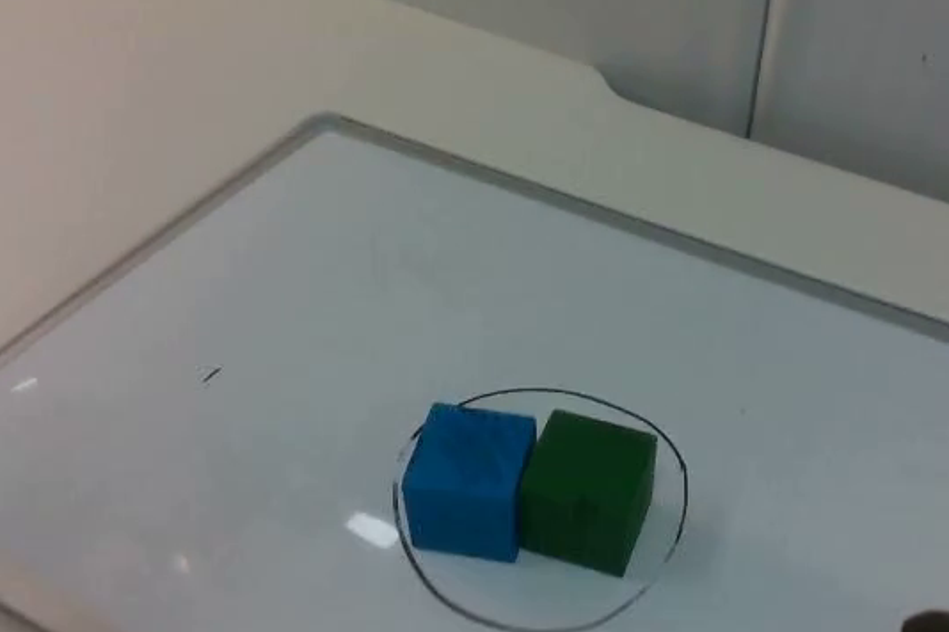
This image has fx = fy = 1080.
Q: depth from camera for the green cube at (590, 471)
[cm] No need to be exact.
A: 46
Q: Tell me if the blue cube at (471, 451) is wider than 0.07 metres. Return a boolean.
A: False
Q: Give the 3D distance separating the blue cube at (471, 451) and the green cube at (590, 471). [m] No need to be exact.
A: 0.05
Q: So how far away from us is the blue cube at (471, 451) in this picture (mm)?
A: 465
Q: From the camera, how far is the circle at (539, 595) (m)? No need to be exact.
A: 0.48
